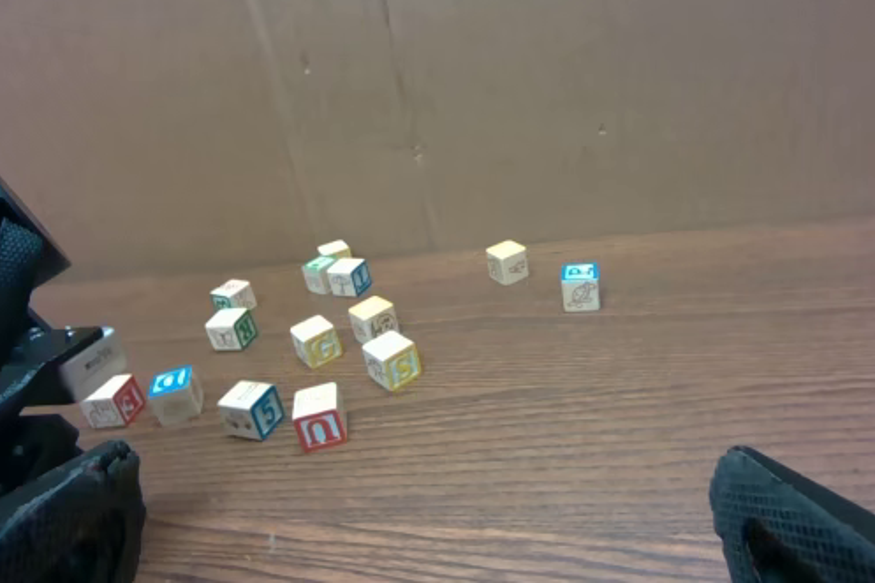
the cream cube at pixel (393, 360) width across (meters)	0.042
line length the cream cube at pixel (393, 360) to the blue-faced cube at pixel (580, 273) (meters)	0.173
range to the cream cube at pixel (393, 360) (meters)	0.425
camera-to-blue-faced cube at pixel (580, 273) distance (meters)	0.480
